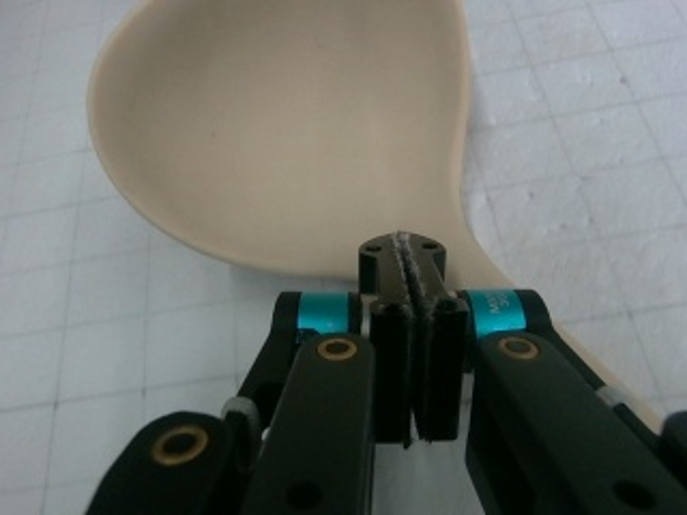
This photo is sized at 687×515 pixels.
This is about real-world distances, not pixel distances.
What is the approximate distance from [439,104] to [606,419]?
0.310ft

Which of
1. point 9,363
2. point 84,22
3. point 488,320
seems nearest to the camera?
point 488,320

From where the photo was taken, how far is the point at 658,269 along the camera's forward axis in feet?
0.365

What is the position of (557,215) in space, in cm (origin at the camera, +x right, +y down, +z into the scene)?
(5.6, -1.1, 12.0)

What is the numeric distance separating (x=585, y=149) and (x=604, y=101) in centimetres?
1.8

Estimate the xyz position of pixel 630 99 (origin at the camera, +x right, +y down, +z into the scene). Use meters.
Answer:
(0.082, -0.045, 0.131)

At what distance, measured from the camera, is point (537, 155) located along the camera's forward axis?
12.8 centimetres

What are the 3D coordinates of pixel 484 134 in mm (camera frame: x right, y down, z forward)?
(40, -35, 131)

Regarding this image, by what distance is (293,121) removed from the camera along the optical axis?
137 mm

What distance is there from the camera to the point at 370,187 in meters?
0.119

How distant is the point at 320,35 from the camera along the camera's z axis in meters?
0.147

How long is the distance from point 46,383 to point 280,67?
112 mm

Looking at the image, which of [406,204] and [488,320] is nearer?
[488,320]

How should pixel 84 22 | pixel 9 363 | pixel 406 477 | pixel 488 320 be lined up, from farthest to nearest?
pixel 84 22
pixel 9 363
pixel 406 477
pixel 488 320

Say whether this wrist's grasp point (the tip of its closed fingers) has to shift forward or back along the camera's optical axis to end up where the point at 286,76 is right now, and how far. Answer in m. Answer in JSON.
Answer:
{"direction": "forward", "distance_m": 0.033}

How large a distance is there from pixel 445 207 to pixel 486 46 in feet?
0.228

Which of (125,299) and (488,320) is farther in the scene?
(125,299)

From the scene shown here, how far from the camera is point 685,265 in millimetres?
111

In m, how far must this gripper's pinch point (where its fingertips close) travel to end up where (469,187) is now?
0.035

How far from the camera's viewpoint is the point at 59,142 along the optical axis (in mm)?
155

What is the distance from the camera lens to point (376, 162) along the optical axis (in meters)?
0.124

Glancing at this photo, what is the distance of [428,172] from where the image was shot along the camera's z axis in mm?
115

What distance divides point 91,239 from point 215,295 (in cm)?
4.6

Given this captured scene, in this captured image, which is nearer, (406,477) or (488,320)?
(488,320)

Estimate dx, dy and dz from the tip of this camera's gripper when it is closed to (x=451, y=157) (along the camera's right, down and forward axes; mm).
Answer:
(17, -31, 5)

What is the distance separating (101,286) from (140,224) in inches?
0.80

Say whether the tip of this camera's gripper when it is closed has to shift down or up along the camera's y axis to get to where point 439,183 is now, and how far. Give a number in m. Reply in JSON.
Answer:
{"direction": "up", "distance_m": 0.024}
